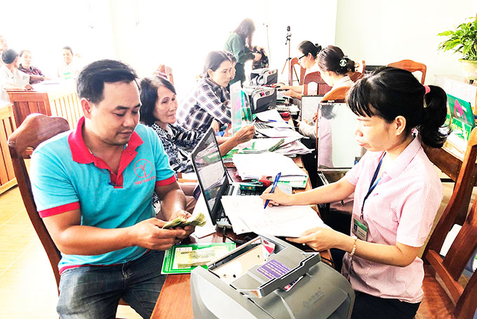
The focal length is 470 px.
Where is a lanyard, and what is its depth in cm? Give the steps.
Location: (372, 183)
Edges: (361, 219), (384, 152)
Apparent size = √((384 − 361)² + (219 − 152)²) = 71 px
True size ≈ 23.1 cm
Depth = focal length × true size / apparent size = 470 × 23.1 / 71 = 152.9 cm
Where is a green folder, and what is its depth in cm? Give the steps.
Location: (188, 247)
Edges: (162, 264), (233, 242)
Apparent size = √((233 − 162)² + (264 − 242)²) = 74 px
True size ≈ 22.4 cm
Depth = focal length × true size / apparent size = 470 × 22.4 / 74 = 142.3 cm
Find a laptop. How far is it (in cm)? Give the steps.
Location: (215, 178)
Edges: (203, 135), (228, 227)
Apparent size = √((228 − 203)² + (227 − 135)²) = 95 px
True size ≈ 32.6 cm
Depth = focal length × true size / apparent size = 470 × 32.6 / 95 = 161.3 cm
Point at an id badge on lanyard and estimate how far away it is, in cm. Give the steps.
Location: (361, 222)
Edges: (358, 237), (383, 153)
Apparent size = √((383 − 358)² + (237 − 153)²) = 88 px
True size ≈ 29.2 cm
Depth = focal length × true size / apparent size = 470 × 29.2 / 88 = 156.0 cm
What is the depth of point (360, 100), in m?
1.431
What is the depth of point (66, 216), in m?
1.474
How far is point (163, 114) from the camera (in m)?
2.157
